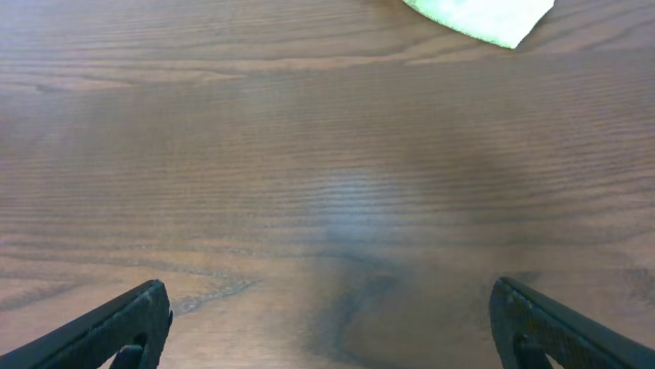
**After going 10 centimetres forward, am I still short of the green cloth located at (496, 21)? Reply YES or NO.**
YES

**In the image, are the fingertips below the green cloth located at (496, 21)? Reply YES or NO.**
YES

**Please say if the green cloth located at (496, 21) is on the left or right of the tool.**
Right

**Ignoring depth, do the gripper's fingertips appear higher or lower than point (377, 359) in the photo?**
Higher

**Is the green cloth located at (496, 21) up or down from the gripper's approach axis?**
Up

